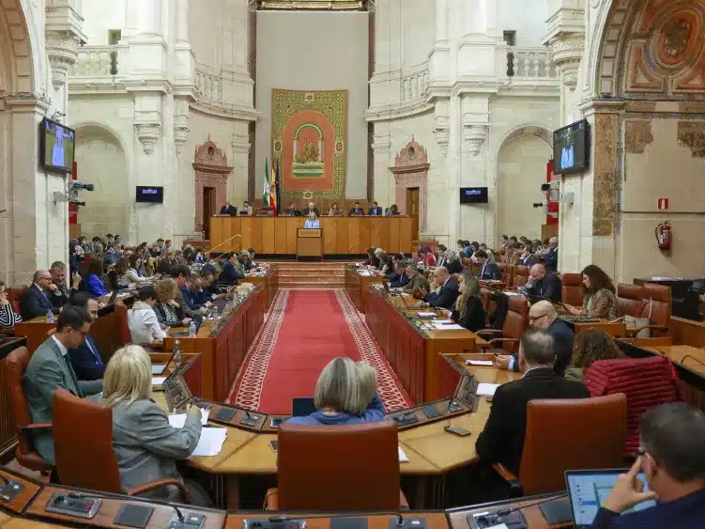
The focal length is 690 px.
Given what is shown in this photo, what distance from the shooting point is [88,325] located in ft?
12.3

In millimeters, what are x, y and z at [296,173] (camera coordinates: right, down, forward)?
(-1842, -2965, 22428)

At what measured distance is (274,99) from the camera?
22.3 meters

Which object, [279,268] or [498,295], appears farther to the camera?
[279,268]

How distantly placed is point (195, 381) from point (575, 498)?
11.6 feet

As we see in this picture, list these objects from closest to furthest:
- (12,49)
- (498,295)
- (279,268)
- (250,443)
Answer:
1. (250,443)
2. (498,295)
3. (12,49)
4. (279,268)

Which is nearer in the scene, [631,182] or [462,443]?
[462,443]

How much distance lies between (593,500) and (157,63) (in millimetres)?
16768

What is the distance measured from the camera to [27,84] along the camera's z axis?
9306 millimetres

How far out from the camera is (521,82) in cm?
1746

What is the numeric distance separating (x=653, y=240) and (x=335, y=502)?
864cm

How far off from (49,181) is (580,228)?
7.75 metres

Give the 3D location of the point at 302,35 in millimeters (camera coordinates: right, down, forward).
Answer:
(-1616, -7402, 22270)

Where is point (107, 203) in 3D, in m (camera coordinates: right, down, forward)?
(-6.50, -1.62, 17.94)

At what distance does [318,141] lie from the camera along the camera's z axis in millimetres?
22397

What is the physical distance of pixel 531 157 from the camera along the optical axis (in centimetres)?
1826

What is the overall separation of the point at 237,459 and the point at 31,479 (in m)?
0.83

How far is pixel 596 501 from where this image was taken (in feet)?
6.97

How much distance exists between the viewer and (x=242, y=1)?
2123 centimetres

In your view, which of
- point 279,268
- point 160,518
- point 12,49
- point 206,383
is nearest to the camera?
point 160,518

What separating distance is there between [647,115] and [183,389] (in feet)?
26.5

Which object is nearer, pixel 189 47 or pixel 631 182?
pixel 631 182

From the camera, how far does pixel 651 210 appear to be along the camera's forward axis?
32.2ft
